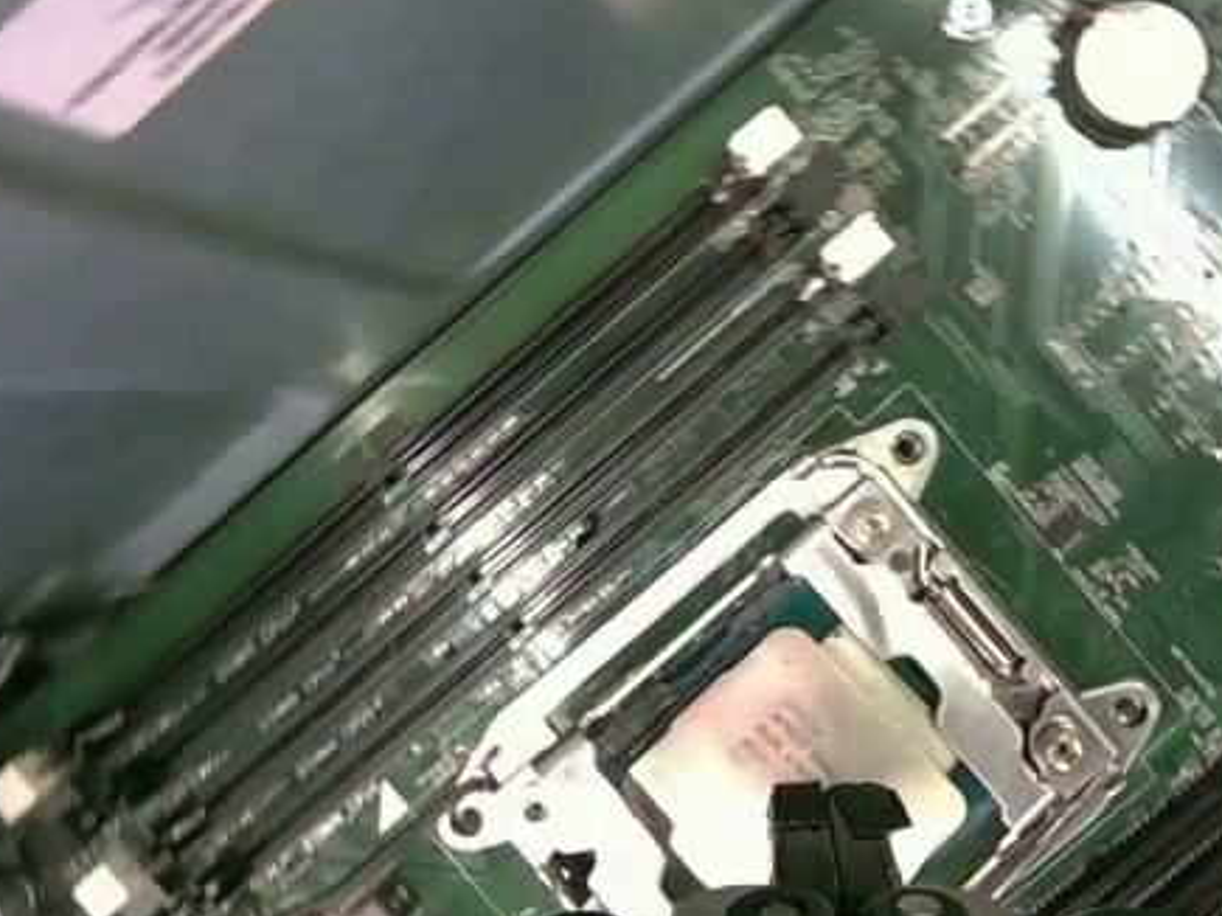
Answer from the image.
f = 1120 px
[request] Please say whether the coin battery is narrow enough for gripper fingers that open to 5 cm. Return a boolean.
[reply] True
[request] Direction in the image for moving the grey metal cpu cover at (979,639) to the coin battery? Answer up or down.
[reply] Up
